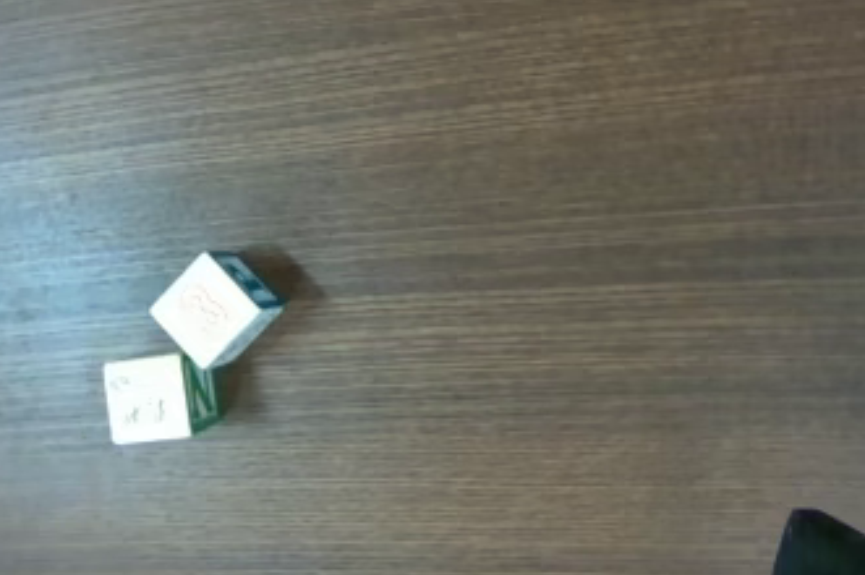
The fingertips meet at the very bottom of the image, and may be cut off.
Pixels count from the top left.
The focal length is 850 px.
Operator: Are the gripper fingertips closer than 30 cm to the green-and-white cube located at <160, 388>?
Robot: yes
Operator: Left or right: where is the pale cube located at <220, 304> relative to the jaws?
Robot: left
Operator: The pale cube located at <220, 304> — how far ahead of the fingertips along the approach axis?
Robot: ~18.6 cm
